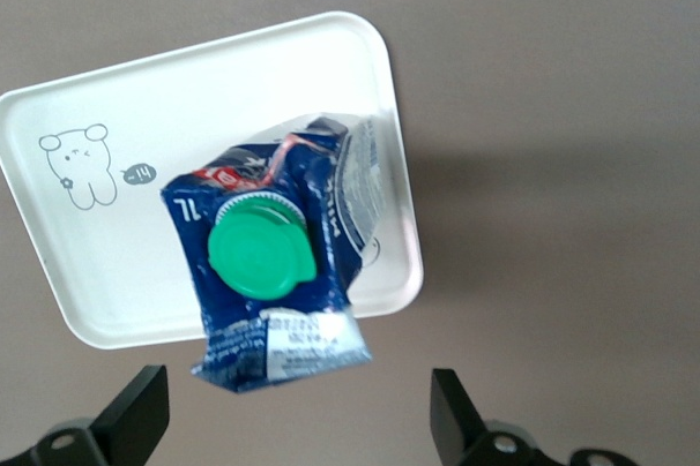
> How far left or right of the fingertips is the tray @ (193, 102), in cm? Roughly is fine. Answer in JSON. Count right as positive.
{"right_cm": -9}
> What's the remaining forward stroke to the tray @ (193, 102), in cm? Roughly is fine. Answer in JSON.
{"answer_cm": 17}
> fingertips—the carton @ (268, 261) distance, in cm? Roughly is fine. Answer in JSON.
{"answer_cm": 5}
